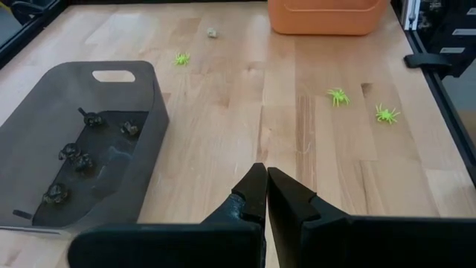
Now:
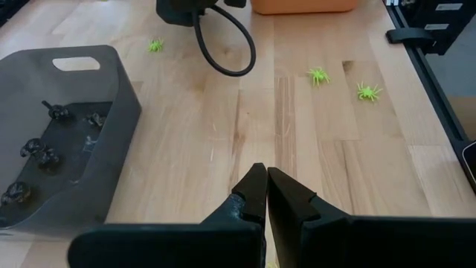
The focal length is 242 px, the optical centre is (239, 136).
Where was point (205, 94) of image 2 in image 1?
[230, 108]
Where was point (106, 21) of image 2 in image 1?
[135, 33]
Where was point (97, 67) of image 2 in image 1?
[133, 80]
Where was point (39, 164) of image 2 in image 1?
[75, 168]
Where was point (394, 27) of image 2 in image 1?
[412, 52]
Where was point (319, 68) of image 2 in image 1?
[339, 90]
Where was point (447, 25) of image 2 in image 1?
[463, 49]
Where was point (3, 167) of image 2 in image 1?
[44, 168]
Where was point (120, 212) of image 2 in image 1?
[150, 218]
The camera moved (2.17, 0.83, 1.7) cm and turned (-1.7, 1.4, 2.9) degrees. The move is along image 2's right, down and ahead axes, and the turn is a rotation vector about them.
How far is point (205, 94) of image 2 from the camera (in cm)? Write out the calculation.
Same point in image 1: (230, 108)
Lens distortion: small
Without the rotation = (230, 108) rotated by (1.7, -1.4, -2.9) degrees = (222, 101)
Parallax in x = 222 - 205 = 17 px
Pixels from centre = 222 - 239 = -17 px
Depth = (focal length * move right - pixels from centre * move ahead) / parallax = (242 * 2.17 - (-17) * 1.7) / 17 = (525.14 - (-28.9)) / 17 = 554.04 / 17 = 32.6 cm
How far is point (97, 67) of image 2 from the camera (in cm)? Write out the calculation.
Same point in image 1: (133, 80)
Lens distortion: small
Without the rotation = (133, 80) rotated by (1.7, -1.4, -2.9) degrees = (122, 77)
Parallax in x = 122 - 97 = 25 px
Pixels from centre = 122 - 239 = -117 px
Depth = (focal length * move right - pixels from centre * move ahead) / parallax = (242 * 2.17 - (-117) * 1.7) / 25 = (525.14 - (-198.9)) / 25 = 724.04 / 25 = 29.0 cm
